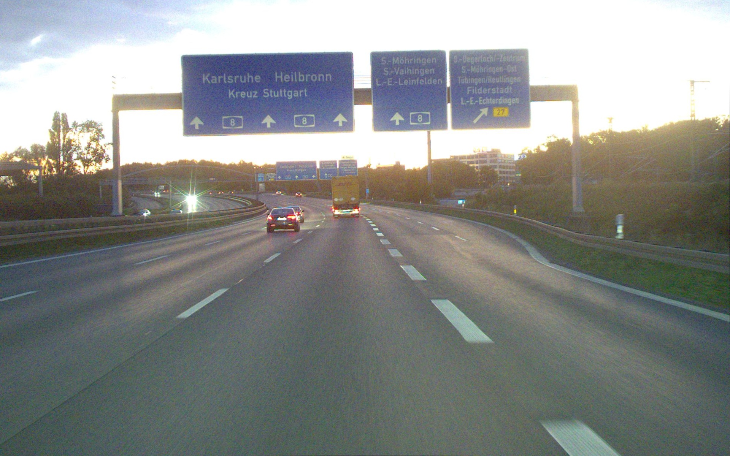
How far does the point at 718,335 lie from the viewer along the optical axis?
15.6m

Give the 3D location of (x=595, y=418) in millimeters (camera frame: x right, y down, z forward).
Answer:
(1700, 1420, 9522)

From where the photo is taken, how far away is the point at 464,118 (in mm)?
68506

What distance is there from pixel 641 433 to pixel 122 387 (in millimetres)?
4526

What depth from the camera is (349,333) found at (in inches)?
631

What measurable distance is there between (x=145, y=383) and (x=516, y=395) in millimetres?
3292

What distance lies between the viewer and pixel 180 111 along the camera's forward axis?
67988mm

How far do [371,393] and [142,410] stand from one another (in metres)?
1.95

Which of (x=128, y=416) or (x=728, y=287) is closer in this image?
(x=128, y=416)

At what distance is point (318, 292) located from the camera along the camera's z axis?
23.6 metres

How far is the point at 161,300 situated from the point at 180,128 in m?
47.5

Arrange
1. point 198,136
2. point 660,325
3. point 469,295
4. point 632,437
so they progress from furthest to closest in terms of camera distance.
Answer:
1. point 198,136
2. point 469,295
3. point 660,325
4. point 632,437

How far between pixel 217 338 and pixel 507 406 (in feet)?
19.3

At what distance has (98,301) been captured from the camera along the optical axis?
21.5m

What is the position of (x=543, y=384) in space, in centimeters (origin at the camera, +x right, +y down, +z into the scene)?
(157, 139, 1132)

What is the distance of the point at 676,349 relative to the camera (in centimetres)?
1410

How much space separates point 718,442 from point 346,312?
10.5 metres

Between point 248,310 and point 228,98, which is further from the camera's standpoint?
point 228,98

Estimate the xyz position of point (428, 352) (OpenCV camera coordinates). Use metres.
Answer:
(0.69, 1.36, 13.80)

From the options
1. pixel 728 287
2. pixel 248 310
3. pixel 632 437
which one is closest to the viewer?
pixel 632 437

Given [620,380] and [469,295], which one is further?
[469,295]

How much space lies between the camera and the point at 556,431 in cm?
903

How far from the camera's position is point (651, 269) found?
26995 millimetres
